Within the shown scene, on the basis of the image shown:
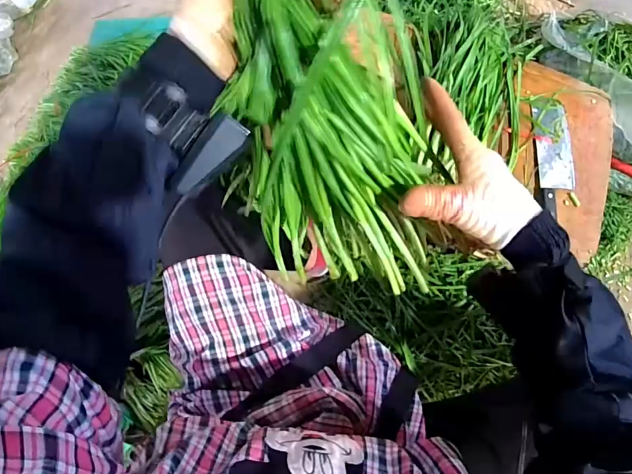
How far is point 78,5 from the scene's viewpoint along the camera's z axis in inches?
53.52

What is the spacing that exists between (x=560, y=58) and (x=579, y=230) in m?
0.525

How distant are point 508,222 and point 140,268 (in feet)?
0.892

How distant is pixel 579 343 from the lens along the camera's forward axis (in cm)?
24.8

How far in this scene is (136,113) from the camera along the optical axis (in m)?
0.246

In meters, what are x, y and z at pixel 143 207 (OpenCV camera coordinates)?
(-0.118, -0.018, 0.265)

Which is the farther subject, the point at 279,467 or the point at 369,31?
the point at 369,31

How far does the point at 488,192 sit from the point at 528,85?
49.0 cm

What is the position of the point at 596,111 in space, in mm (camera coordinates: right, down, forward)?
(519, -213, 608)

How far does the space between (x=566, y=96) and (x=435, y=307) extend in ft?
1.554

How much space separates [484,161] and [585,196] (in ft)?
1.351

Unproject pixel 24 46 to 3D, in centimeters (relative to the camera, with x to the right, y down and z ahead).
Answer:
(-124.7, -73.8, 127.9)

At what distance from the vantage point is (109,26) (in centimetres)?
115.9

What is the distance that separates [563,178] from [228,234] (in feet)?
1.699

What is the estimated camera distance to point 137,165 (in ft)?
0.830

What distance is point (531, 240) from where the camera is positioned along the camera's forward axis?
0.928 feet

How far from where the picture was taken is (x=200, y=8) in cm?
24.3

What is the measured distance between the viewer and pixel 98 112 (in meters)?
0.237

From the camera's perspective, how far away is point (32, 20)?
1320 millimetres
